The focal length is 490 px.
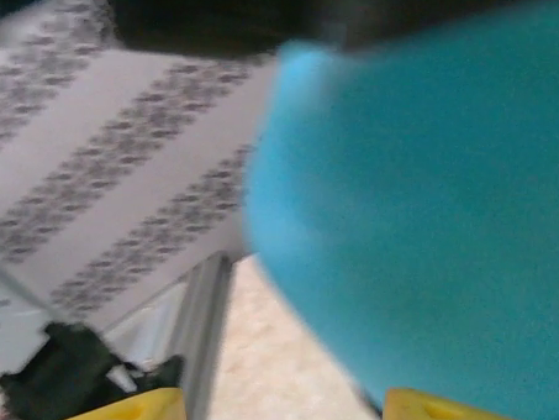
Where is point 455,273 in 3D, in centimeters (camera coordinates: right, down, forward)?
(3.6, 1.3, 9.8)

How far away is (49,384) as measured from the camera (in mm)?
382

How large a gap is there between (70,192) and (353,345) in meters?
0.645

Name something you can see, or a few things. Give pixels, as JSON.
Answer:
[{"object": "turquoise shell", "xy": [479, 199]}]

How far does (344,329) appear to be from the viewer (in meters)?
0.116

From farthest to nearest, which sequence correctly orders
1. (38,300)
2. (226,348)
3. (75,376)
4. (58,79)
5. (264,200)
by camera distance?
(38,300)
(58,79)
(226,348)
(75,376)
(264,200)

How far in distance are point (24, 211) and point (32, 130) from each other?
126 millimetres

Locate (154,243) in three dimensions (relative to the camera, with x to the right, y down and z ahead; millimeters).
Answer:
(-184, 51, 718)

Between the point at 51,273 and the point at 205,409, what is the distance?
0.430m

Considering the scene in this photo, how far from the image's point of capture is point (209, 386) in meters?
0.453

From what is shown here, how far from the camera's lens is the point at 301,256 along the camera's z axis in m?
0.110

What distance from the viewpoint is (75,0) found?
22.41 inches

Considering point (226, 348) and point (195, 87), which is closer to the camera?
point (226, 348)

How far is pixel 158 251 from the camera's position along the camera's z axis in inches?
28.46

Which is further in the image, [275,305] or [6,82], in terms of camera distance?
[6,82]

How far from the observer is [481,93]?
0.276 feet

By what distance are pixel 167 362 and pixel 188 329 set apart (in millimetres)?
55

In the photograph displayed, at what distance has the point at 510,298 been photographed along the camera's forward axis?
0.098 meters
